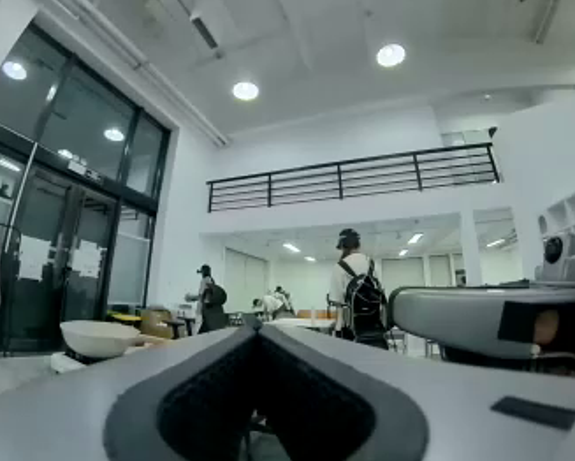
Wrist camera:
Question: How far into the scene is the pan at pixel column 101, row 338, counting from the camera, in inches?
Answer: 28.1 in

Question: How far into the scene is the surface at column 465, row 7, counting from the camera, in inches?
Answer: 133.2 in

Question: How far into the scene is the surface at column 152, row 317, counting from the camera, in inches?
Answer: 150.8 in

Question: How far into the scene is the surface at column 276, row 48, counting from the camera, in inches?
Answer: 173.3 in

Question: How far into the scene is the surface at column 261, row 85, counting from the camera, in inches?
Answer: 203.5 in

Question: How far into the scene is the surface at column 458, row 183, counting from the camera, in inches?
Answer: 174.6 in

